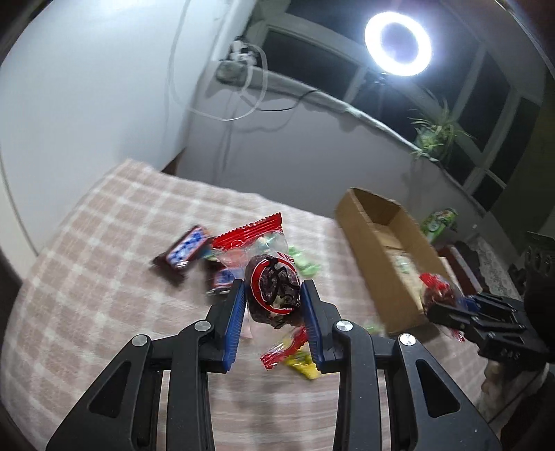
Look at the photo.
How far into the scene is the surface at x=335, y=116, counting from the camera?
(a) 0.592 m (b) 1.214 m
(a) 0.592 m
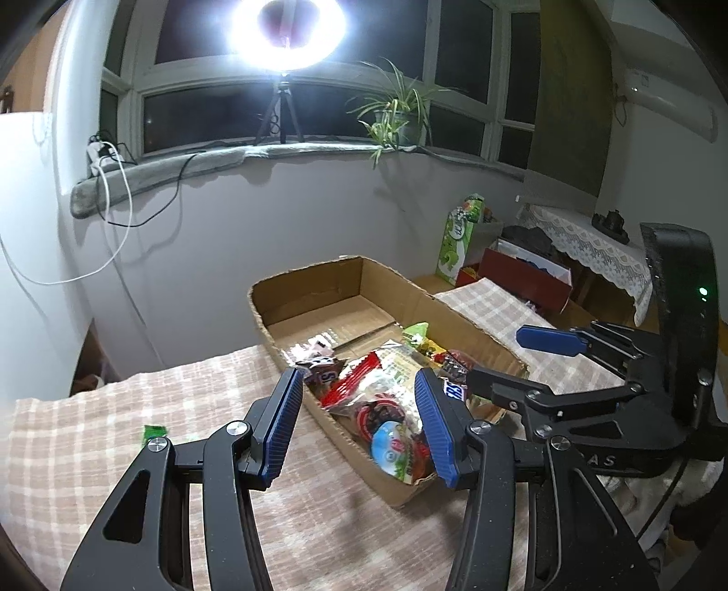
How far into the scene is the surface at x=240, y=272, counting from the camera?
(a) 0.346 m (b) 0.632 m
(b) 0.632 m
